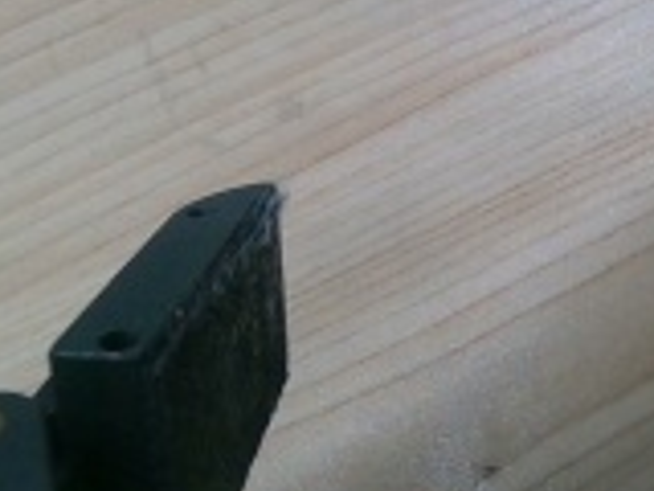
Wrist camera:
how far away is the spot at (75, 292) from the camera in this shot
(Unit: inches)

About 6 inches

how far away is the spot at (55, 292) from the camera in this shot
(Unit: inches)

About 6 inches

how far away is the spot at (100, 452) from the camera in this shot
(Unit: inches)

About 3 inches

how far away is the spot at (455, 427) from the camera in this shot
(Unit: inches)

About 5 inches

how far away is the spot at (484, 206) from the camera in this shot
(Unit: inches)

About 6 inches

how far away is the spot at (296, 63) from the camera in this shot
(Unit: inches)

About 7 inches

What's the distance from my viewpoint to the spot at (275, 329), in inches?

About 4 inches

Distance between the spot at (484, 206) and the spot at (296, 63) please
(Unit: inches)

About 2 inches

